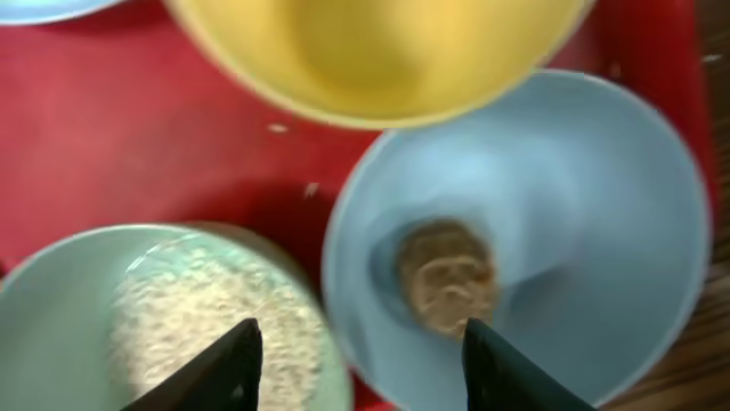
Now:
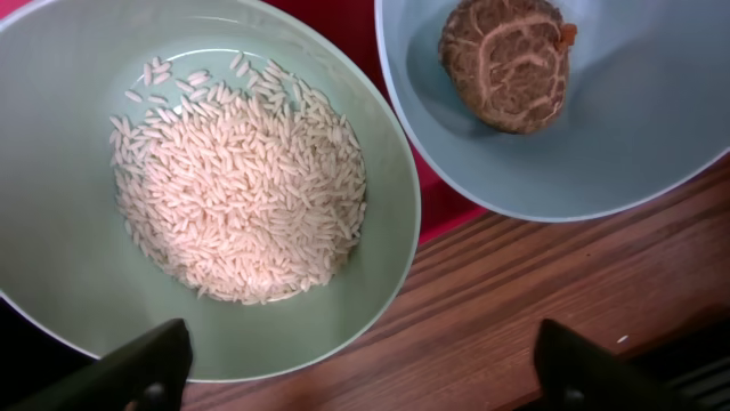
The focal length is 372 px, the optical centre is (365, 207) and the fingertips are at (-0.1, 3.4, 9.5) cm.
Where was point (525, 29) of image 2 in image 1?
[453, 267]
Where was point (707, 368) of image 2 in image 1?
out of view
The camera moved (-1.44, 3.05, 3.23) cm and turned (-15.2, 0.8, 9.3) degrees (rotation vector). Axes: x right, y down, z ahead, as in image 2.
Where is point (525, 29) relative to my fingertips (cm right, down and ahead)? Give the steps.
Match in image 1: (453, 267)
Lens distortion: small
Corrected for the turn = (453, 267) rotated by (15.2, -0.8, -9.3) degrees = (448, 154)
Shift in y = 154 − 29 = 125 px
Pixels from centre = 154 − 207 = -53 px
Depth = (focal length × move down − pixels from centre × move ahead) ÷ shift = (372 × 3.05 − (-53) × 3.23) ÷ 125 = (1134.6 − (-171.19)) ÷ 125 = 1305.79 ÷ 125 = 10.4 cm
Right of the camera = (x − centre x) × depth ÷ focal length = (525 − 365) × 10.4 ÷ 372 = 4.5 cm
Down from the camera = (y − centre y) × depth ÷ focal length = (29 − 207) × 10.4 ÷ 372 = -5.0 cm
From the fingertips = (right, down, depth) − fingertips = (4.5, -5.0, 10.4) − (-0.1, 3.4, 9.5) = (4.6, -8.4, 0.9) cm
Is that point where the fingertips would close? no
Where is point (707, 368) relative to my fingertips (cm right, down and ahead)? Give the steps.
Match in image 1: out of view, so can't triangulate
Depth by eye ≈ 21.9 cm
Right of the camera ≈ 20.4 cm
Down from the camera ≈ 9.6 cm
From the fingertips = (right, down, depth) − fingertips = (20.4, 9.6, 21.9) − (-0.1, 3.4, 9.5) = (20.5, 6.2, 12.4) cm
Is that point where the fingertips would close? no
